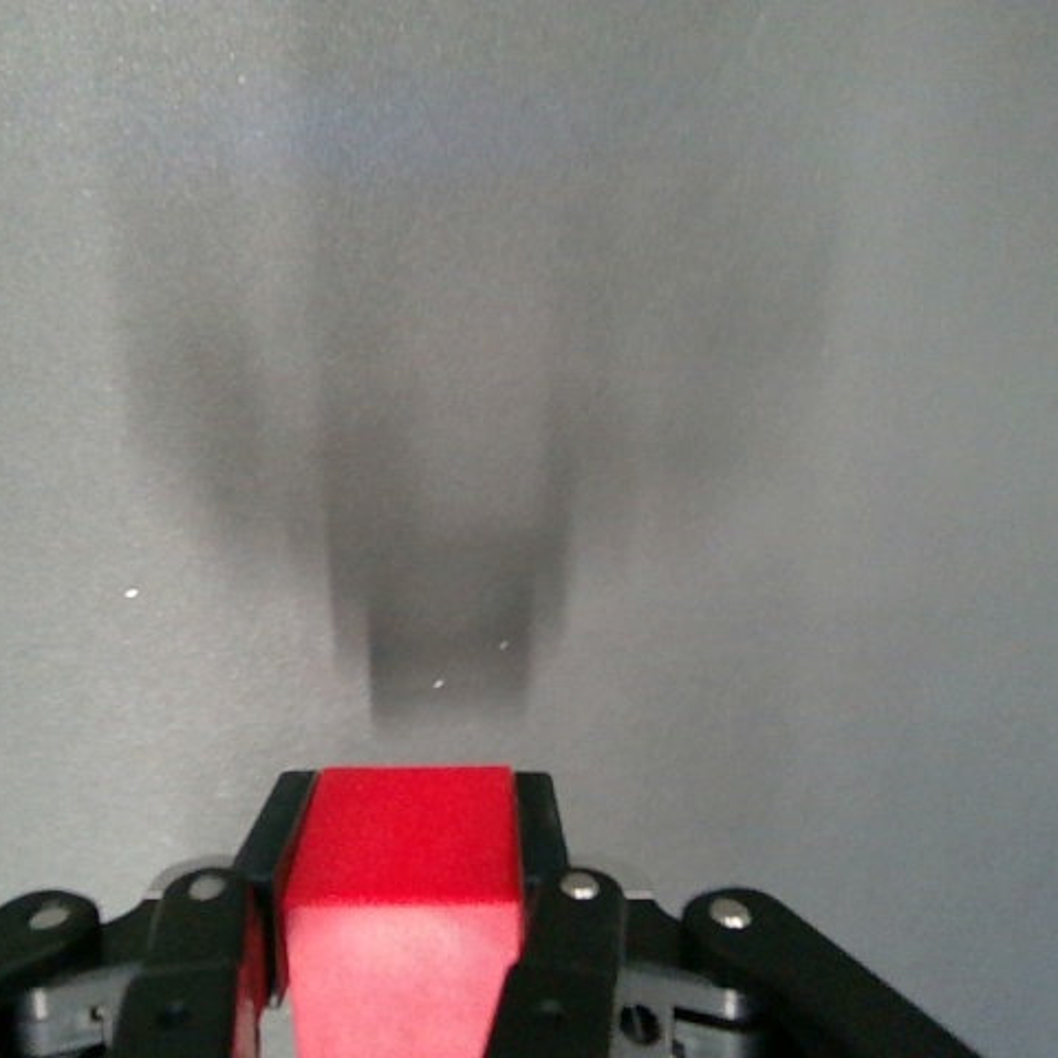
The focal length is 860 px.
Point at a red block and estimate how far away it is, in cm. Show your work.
Position in the image: (400, 909)
Opposite edges: (283, 912), (523, 912)
Size in the image = 523 - 283 = 240 px
Real size ~ 3.4 cm
Depth = focal length * real size / size in the image = 860 * 3.4 / 240 = 12.2 cm
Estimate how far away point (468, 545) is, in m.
0.183
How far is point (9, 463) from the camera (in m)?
0.166
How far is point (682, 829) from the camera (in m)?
0.210
